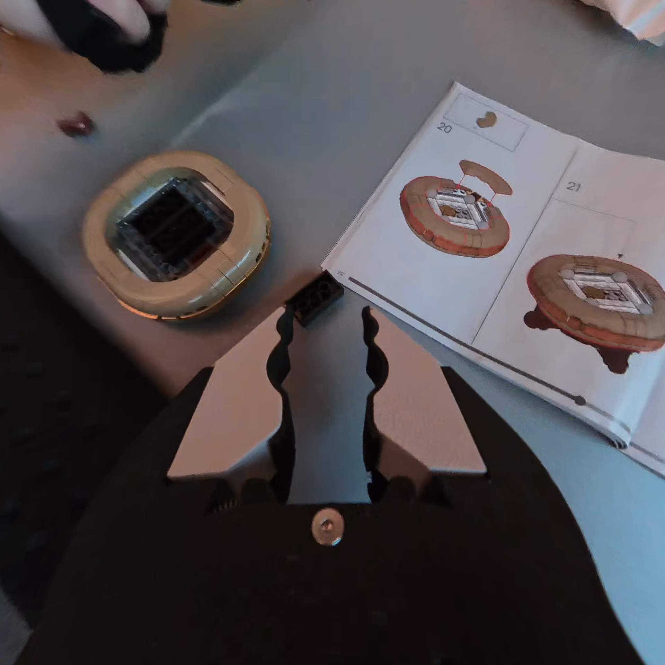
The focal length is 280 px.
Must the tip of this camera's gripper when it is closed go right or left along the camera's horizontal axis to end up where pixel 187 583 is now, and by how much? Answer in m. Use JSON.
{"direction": "left", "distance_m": 0.021}

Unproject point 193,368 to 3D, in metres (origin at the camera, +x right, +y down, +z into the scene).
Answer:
(-0.081, 0.021, 0.162)

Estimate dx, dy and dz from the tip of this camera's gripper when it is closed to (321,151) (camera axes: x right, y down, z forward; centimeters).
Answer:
(-0.6, -11.3, 4.1)

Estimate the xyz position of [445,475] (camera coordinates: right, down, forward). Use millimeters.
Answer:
(25, 32, 62)

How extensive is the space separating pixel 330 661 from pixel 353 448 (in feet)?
0.38

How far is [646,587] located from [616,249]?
17.7 cm

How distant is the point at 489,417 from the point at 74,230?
0.25m

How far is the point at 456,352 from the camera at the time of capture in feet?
0.53

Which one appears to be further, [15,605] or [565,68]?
[565,68]

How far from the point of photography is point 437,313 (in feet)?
0.55

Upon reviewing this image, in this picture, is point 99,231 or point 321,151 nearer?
point 99,231

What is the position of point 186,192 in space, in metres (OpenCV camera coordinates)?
(-0.087, -0.084, 0.166)

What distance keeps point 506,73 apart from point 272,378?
27.9 cm

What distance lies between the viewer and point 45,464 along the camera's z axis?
131 millimetres

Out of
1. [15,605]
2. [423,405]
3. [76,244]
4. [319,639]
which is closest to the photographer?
[319,639]

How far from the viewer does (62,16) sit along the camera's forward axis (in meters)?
0.13

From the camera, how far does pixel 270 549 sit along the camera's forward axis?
0.05 metres

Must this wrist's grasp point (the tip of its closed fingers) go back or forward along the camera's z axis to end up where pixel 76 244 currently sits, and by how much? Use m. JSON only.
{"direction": "forward", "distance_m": 0.027}

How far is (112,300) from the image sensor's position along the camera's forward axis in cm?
17.2

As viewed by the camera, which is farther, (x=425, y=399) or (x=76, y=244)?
(x=76, y=244)

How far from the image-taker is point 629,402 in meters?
0.15

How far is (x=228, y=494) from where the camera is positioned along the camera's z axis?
6.4cm

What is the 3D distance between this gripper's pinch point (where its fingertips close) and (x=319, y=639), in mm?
127

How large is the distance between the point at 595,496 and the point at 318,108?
11.52 inches

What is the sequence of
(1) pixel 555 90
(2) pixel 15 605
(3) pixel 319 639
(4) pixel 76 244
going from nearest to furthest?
(3) pixel 319 639
(2) pixel 15 605
(4) pixel 76 244
(1) pixel 555 90

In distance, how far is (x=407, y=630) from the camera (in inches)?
1.55

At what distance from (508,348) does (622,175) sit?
144 millimetres
